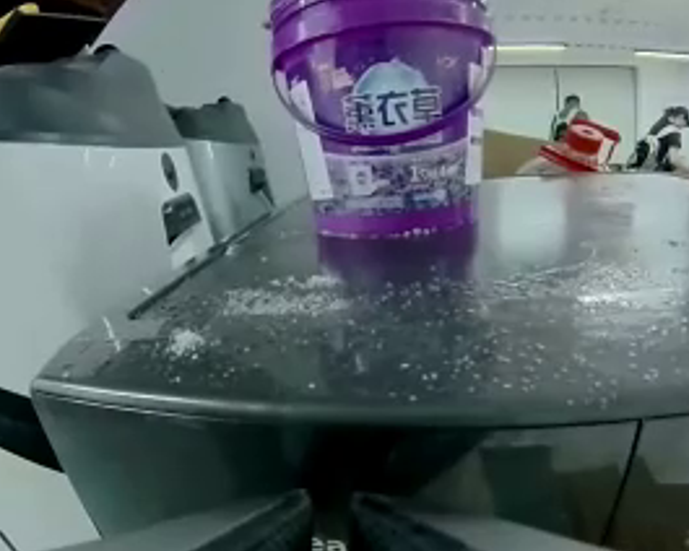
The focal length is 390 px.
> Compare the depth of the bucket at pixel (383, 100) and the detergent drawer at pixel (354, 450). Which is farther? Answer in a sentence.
The bucket lies farther out.
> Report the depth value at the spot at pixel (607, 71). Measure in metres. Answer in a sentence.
It's roughly 4.742 meters from the lens.
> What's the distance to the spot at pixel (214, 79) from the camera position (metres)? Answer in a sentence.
The camera is 1.391 meters from the spot at pixel (214, 79).
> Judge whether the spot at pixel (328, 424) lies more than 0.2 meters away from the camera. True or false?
False
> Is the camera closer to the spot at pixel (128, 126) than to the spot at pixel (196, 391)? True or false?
False
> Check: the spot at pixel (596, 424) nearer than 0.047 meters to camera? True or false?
False
